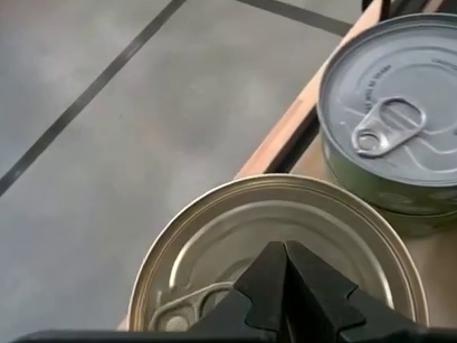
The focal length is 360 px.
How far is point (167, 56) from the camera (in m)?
1.60
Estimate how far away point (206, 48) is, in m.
1.57
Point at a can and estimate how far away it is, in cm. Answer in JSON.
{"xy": [434, 93], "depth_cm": 14.2}
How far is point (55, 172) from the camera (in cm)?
145.0
